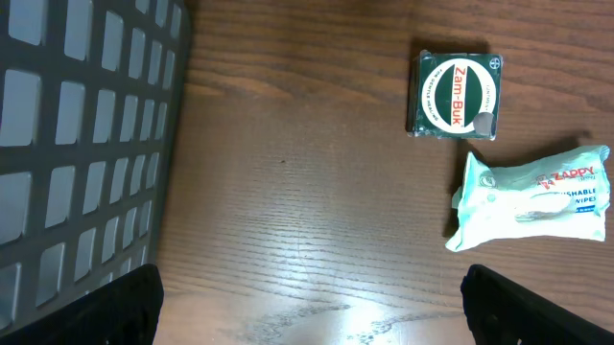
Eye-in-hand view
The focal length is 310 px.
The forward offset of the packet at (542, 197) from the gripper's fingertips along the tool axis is 124mm.
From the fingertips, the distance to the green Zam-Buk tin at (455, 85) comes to 202mm.
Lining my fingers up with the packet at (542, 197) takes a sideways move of 171mm to the right.
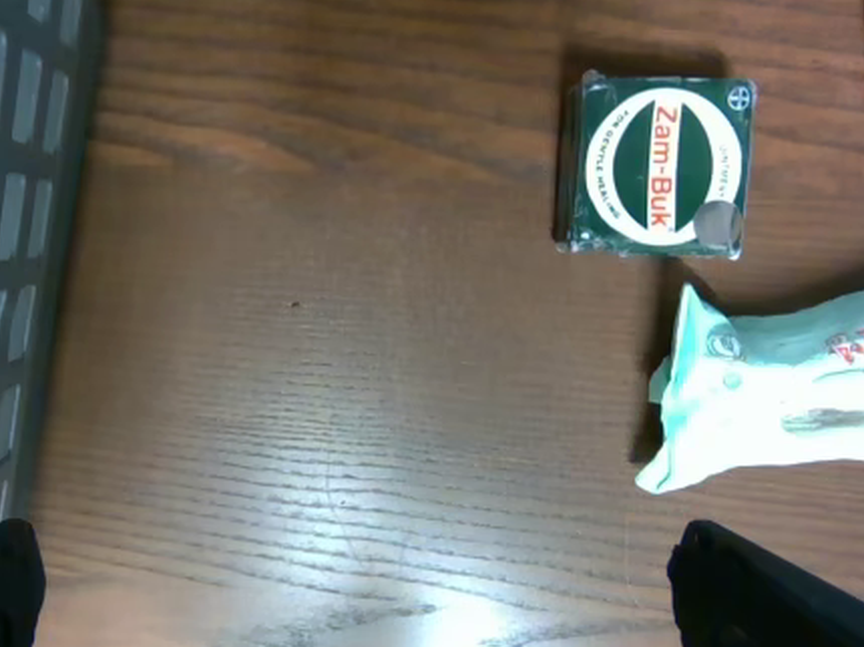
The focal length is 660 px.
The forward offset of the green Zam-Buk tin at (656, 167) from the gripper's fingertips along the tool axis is 163mm.
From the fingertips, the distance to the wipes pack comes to 215mm.
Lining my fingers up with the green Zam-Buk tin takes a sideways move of 110mm to the right.
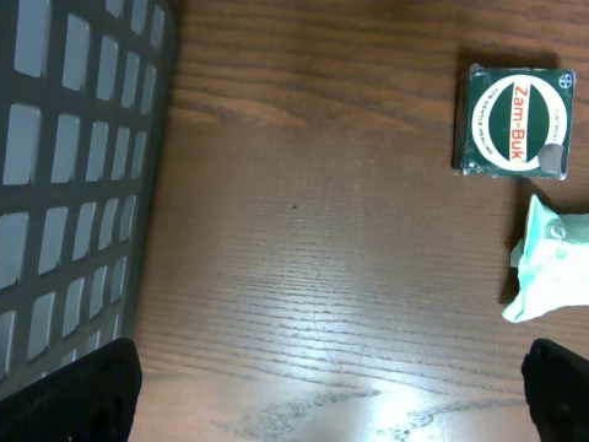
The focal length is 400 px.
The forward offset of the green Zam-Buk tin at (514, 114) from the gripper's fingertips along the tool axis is 165mm.
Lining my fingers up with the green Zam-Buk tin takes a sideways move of 110mm to the right.
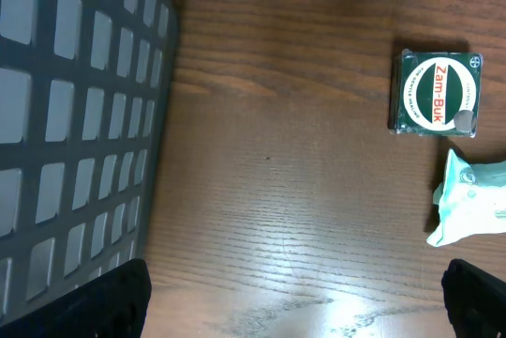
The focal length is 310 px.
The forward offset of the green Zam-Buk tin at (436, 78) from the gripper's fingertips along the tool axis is 167mm.
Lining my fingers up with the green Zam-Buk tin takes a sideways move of 109mm to the right.
